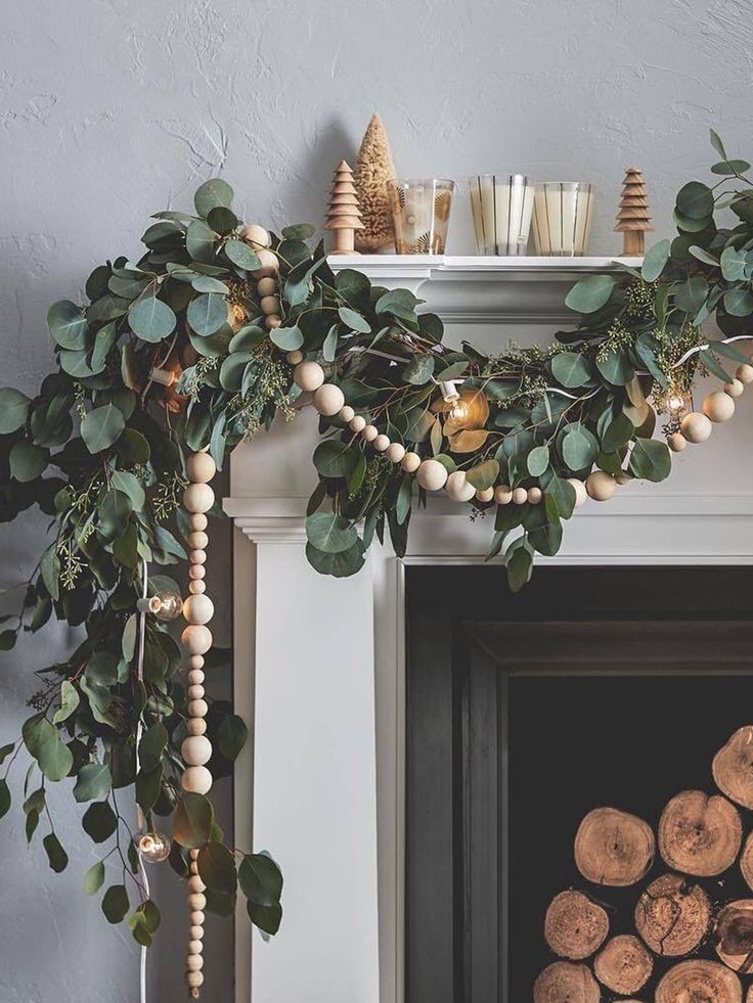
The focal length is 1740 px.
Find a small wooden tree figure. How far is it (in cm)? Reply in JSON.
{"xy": [343, 212], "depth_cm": 205.3}
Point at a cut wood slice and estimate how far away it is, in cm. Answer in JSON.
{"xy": [672, 915], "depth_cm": 224.6}
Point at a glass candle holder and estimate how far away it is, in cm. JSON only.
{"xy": [501, 213], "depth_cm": 207.7}
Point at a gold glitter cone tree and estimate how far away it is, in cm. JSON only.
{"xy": [374, 189], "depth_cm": 210.0}
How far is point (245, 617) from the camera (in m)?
2.129
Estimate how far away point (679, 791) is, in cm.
223.3
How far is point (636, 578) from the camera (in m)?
2.199
